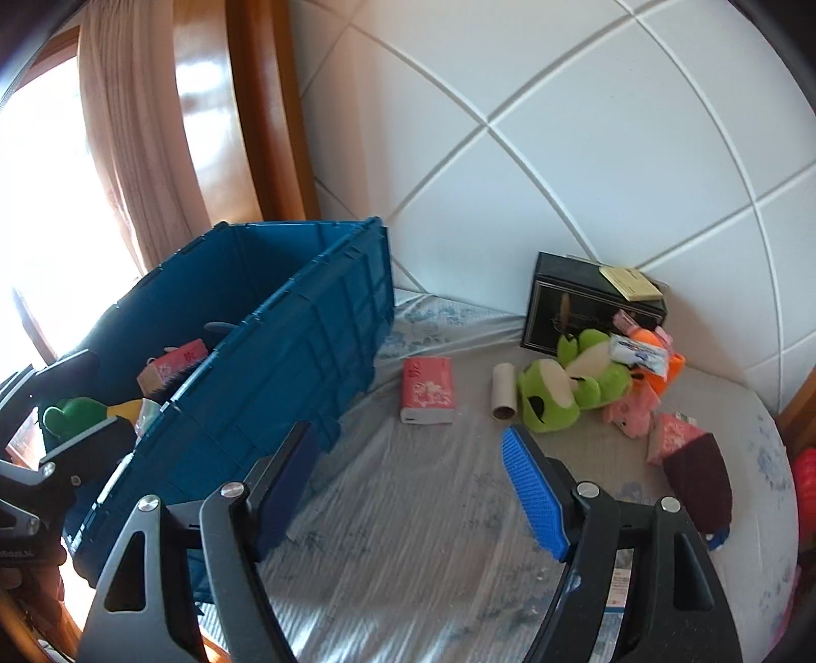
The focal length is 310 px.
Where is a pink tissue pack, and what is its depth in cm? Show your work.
Location: (429, 390)
Edge pixels: (427, 357), (427, 424)
Apparent span = 424 - 357 = 67 px
Actual span ≈ 12.5 cm
Distance from the camera = focal length · actual span / apparent span = 310 · 12.5 / 67 = 57.8 cm
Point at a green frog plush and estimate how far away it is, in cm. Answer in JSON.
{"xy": [561, 388], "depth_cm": 44.9}
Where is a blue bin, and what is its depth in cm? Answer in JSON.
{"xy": [286, 372], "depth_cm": 31.0}
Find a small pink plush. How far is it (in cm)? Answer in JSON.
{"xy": [633, 408], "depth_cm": 43.8}
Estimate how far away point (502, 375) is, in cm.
55.1
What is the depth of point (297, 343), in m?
0.320
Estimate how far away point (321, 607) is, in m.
0.309
